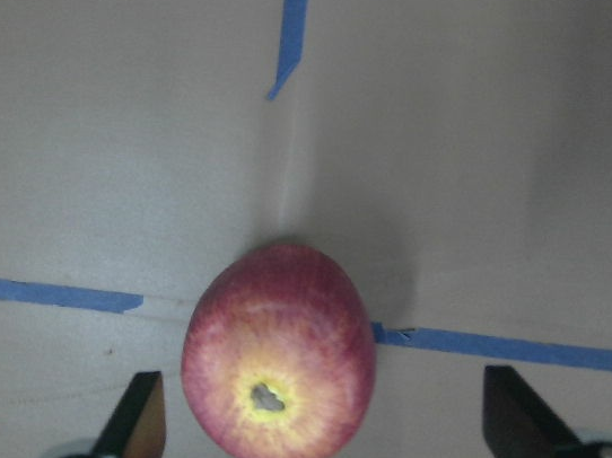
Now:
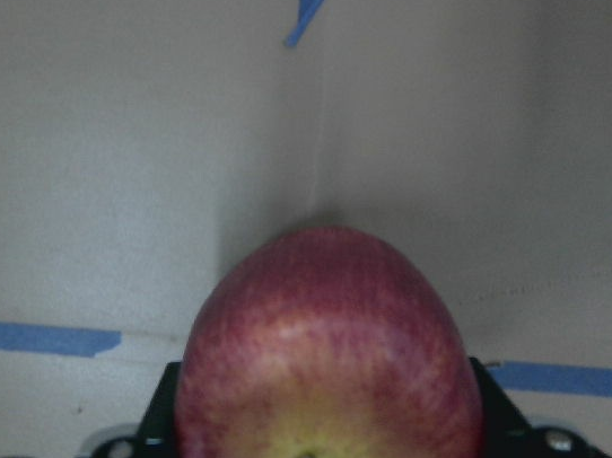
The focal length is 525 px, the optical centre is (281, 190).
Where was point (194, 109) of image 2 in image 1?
[202, 139]
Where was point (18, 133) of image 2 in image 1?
[76, 150]
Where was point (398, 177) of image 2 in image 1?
[344, 192]
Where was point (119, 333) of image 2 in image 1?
[142, 296]
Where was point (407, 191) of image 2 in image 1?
[350, 202]
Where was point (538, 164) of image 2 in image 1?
[443, 186]
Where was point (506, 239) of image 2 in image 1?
[420, 239]
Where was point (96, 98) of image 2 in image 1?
[133, 128]
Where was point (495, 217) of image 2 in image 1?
[412, 223]
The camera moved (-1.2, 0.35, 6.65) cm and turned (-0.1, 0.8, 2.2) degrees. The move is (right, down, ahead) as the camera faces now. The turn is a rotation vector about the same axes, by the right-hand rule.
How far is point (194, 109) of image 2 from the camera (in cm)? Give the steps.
Same point in image 1: (202, 139)
Lens distortion: small
With the camera's turn undone = (202, 139) rotated by (0.1, -0.8, -2.2) degrees = (193, 141)
Parallax in y = 141 - 109 = 32 px
Pixels from centre = 141 - 190 = -49 px
Depth = (focal length · move down - pixels from centre · move ahead) / parallax = (525 · 0.35 - (-49) · 6.65) / 32 = (183.75 - (-325.85)) / 32 = 509.6 / 32 = 15.9 cm
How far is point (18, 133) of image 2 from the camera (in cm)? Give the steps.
Same point in image 1: (76, 150)
Lens distortion: small
With the camera's turn undone = (76, 150) rotated by (0.1, -0.8, -2.2) degrees = (66, 157)
Parallax in x = 66 - 18 = 48 px
Pixels from centre = 66 - 281 = -215 px
Depth = (focal length · move right - pixels from centre · move ahead) / parallax = (525 · (-1.2) - (-215) · 6.65) / 48 = (-630 - (-1429.75)) / 48 = 799.75 / 48 = 16.7 cm
